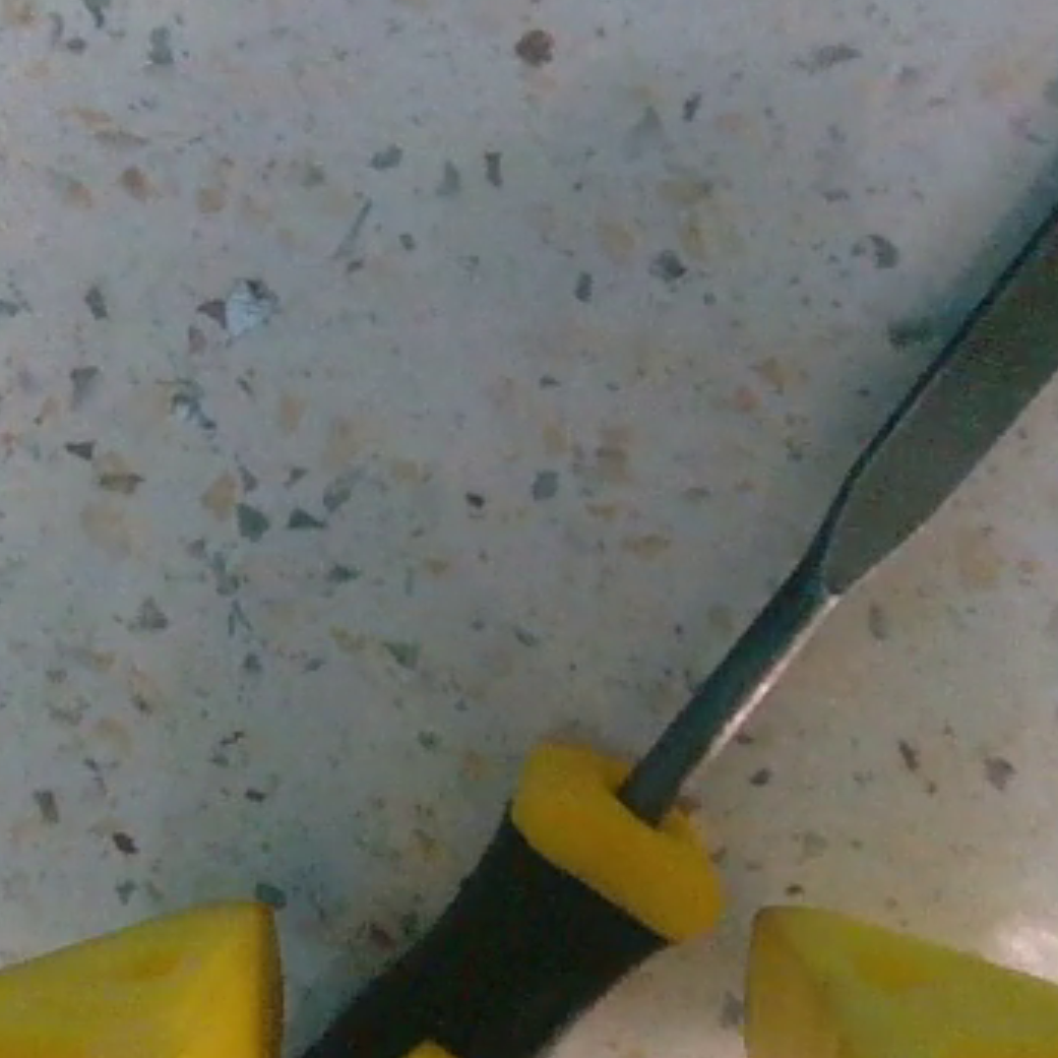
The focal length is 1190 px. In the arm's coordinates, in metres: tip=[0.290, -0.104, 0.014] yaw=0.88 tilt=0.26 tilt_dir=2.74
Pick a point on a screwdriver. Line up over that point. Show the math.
Screwdriver: at (541, 919)
Where the gripper would land: (509, 970)
Offset right in the picture ≈ 0.003 m
Offset up in the picture ≈ 0.009 m
Picture right, in the arm's axes = (cos(yaw), sin(yaw)) = (cos(0.88), sin(0.88)) = (0.637, 0.771)
Picture up, in the arm's axes = (-sin(yaw), cos(yaw)) = (-0.771, 0.637)
Move = offset right × picture right + offset up × picture up = 0.003 × (0.637, 0.771) + 0.009 × (-0.771, 0.637) = (-0.005, 0.008) m
Target = tip + move = (0.290, -0.104) + (-0.005, 0.008) = (0.285, -0.096) m
Length of the move = √((-0.005)² + 0.008²) = 0.009 m
Lined up to begin with (within 0.02 m)? 0.009 < 0.02, so yes
